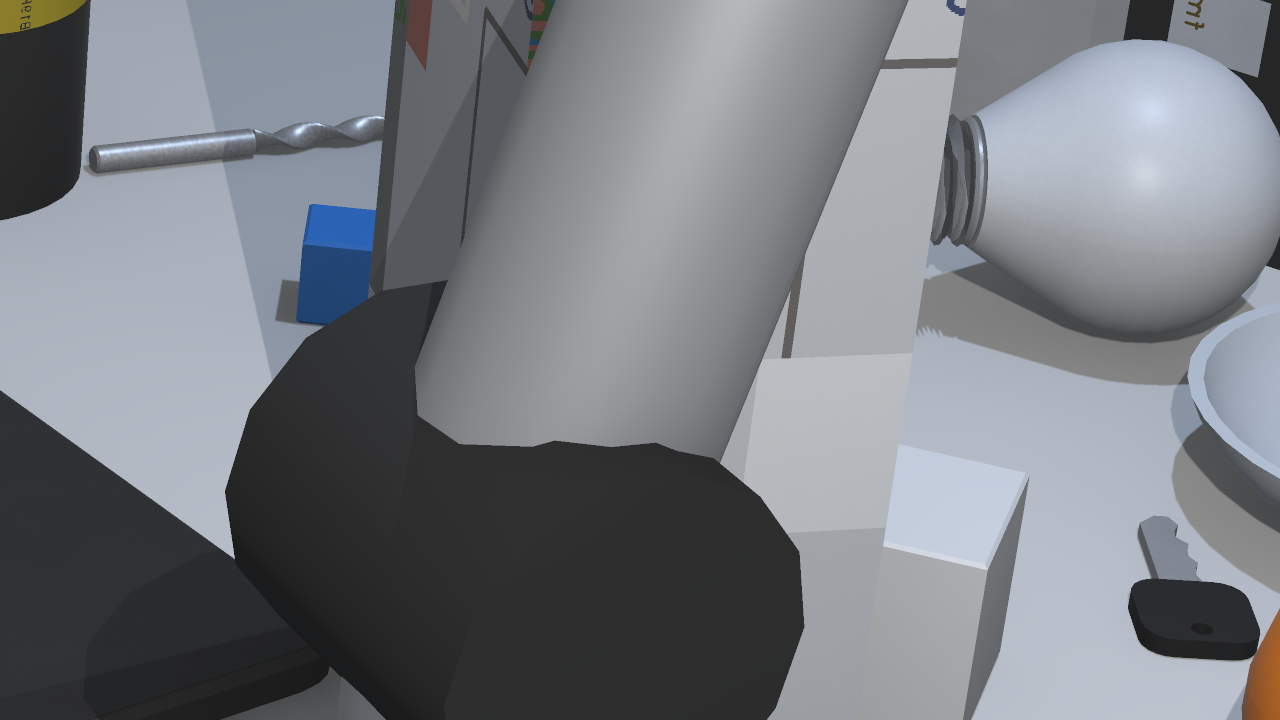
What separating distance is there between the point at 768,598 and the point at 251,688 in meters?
0.17

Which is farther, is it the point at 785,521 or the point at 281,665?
the point at 281,665

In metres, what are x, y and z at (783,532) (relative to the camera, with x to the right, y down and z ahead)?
(0.018, 0.022, 0.583)

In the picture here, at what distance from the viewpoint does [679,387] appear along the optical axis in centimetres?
57.4

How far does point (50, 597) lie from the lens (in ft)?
2.44

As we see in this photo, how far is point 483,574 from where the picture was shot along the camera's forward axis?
1.846ft

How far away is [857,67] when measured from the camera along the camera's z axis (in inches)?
22.37

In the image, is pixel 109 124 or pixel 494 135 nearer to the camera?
pixel 494 135

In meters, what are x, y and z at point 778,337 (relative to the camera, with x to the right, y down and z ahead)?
(0.020, -0.003, 0.670)

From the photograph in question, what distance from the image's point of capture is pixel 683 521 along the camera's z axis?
1.878ft

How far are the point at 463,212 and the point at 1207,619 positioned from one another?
0.613 feet

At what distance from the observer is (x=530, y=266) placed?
57.1cm

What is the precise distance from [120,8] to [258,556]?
0.40m

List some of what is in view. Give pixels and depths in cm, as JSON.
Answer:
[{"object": "key", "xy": [1187, 603], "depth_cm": 79.6}, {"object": "bulb", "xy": [1119, 187], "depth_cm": 86.3}]

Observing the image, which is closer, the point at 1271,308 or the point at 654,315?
the point at 654,315

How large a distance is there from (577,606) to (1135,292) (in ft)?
1.06

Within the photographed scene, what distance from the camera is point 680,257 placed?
567 mm

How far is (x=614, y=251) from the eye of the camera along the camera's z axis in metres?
0.57
